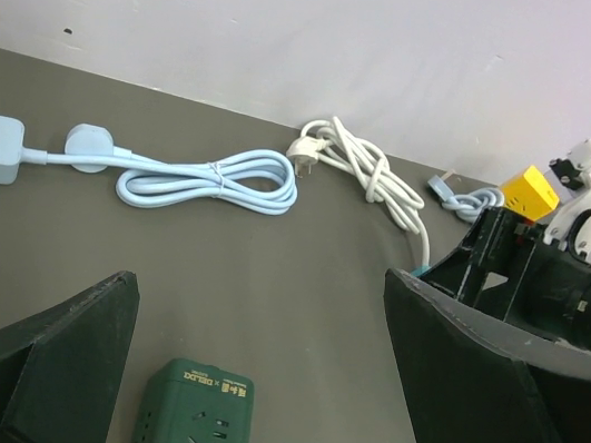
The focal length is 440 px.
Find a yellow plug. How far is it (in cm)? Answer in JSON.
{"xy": [531, 196], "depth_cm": 56.9}
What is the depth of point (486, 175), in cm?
69.4
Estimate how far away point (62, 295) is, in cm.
29.3
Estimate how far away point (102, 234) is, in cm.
33.1
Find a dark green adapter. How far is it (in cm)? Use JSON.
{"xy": [191, 429], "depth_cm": 23.1}
